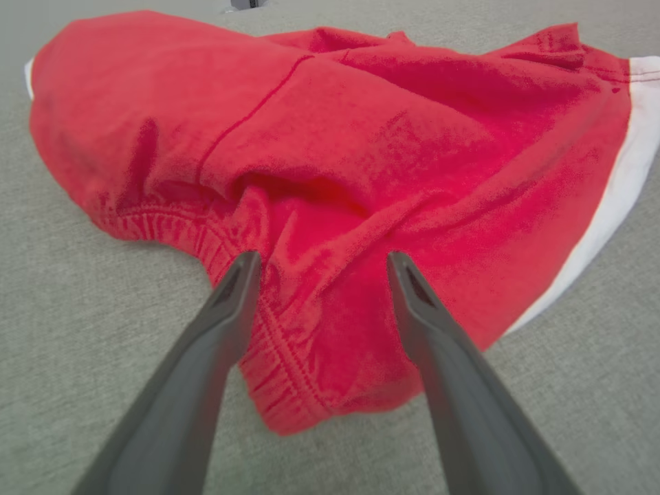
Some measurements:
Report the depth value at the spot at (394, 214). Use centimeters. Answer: 12.8
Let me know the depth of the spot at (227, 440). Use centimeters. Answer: 11.1
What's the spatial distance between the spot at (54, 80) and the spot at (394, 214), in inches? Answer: 5.8
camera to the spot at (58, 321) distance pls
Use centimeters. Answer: 12.8
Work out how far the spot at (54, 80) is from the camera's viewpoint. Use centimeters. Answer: 12.9
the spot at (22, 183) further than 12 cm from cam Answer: Yes
